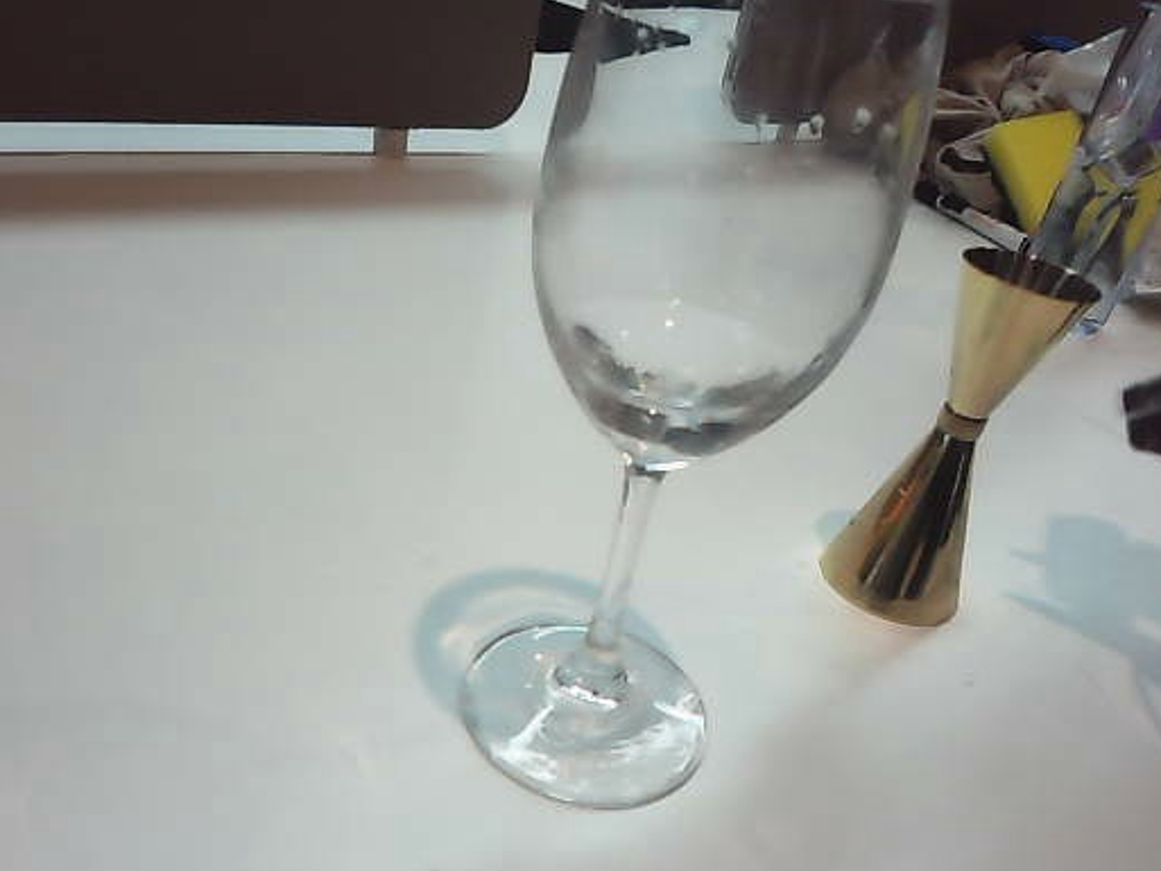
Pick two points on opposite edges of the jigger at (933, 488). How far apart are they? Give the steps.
Actual size ≈ 13.0 cm
Opposite edges: (875, 614), (1039, 261)
Size in the image = √((1039 − 875)² + (614 − 261)²) = 389 px
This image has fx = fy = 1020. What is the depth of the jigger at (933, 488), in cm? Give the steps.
Depth = focal length × actual size ÷ size in the image = 1020 × 13.0 ÷ 389 = 34.1 cm
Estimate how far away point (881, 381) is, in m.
0.549
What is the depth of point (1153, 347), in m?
0.664
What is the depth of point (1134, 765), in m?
0.329
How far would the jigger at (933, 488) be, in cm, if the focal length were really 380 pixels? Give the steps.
Depth = focal length × actual size ÷ size in the image = 380 × 13.0 ÷ 389 = 12.7 cm
